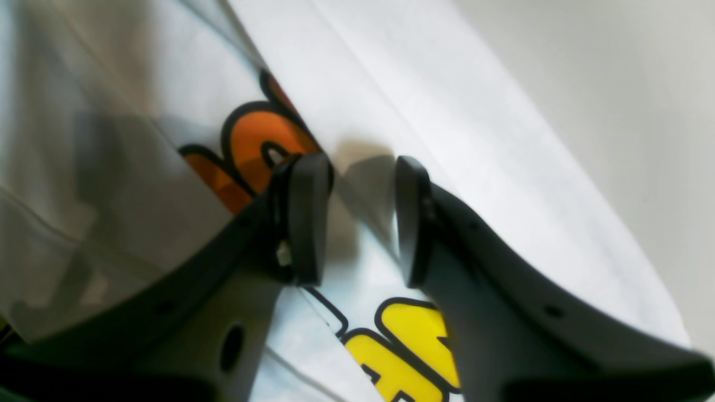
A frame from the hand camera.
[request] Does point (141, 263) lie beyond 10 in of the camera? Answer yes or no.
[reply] No.
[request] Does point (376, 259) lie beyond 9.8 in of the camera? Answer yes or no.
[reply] No.
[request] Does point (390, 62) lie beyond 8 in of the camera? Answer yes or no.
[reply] No.
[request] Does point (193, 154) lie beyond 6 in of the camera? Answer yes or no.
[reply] No.
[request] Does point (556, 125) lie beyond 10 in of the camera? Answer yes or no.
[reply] No.
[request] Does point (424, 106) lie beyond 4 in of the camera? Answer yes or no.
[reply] Yes.
